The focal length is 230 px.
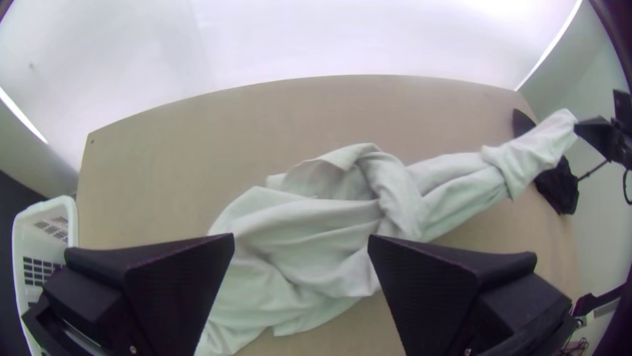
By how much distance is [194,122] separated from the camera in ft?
1.003

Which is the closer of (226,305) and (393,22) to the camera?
(226,305)

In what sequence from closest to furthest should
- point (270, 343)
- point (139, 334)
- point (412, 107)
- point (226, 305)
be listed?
point (139, 334) < point (226, 305) < point (270, 343) < point (412, 107)

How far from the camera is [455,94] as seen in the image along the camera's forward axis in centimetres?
37.6

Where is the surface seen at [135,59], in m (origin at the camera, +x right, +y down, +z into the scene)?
(-0.326, -0.244, 0.313)

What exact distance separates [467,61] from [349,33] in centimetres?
41.1

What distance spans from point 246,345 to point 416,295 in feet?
0.743

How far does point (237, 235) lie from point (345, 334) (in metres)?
0.175

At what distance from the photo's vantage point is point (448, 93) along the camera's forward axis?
373 millimetres

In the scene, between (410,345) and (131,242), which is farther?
(131,242)

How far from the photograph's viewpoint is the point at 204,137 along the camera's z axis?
0.297m

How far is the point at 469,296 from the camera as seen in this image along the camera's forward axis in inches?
1.59

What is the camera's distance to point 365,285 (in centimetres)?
18.2

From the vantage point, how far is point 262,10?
31.4 cm

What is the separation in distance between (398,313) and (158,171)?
12.51 inches

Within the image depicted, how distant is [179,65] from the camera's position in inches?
14.60

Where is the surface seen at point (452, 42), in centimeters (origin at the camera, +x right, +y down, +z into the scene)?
(40.1, -36.8, 41.1)

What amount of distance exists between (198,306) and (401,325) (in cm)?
8.0

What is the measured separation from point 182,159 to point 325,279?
9.40 inches

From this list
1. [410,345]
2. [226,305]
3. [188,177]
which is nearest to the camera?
[410,345]

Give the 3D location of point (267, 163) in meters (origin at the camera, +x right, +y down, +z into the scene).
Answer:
(-0.041, -0.024, 0.288)

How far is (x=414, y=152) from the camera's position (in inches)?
12.19

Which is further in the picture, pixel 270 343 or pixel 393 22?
pixel 393 22
